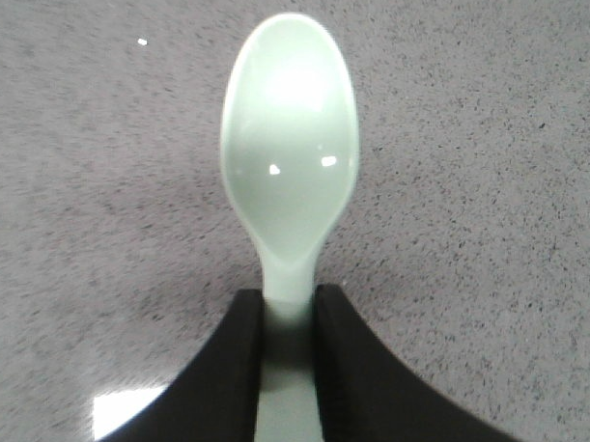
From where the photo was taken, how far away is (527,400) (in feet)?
1.087

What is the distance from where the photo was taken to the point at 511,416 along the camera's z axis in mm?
329

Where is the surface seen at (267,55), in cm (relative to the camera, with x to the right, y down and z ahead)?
(-0.6, -3.8, 10.8)

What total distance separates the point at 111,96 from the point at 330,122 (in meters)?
0.286

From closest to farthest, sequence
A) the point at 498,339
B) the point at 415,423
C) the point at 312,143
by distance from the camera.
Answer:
the point at 415,423
the point at 312,143
the point at 498,339

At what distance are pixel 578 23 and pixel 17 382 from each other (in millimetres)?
494

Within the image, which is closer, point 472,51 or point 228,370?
point 228,370

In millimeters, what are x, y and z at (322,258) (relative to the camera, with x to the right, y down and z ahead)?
(19, 26, 339)

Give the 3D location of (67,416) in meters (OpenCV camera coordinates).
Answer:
(-0.144, 0.123, 0.308)

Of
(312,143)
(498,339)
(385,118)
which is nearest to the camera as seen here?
(312,143)

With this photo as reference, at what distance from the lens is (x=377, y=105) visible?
364mm

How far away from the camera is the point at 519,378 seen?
1.094 ft

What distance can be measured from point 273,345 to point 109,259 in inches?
9.62

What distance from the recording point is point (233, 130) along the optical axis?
11.2cm

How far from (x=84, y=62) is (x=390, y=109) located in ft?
0.765

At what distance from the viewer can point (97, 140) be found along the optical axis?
34.1 centimetres

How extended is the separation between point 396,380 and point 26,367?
12.05 inches

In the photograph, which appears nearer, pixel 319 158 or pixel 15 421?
pixel 319 158

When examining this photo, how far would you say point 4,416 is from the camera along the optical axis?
305mm

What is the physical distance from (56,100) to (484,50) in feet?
1.082

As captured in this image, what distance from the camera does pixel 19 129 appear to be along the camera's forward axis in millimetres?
338

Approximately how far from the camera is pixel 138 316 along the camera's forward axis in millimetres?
322

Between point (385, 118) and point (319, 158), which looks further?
point (385, 118)
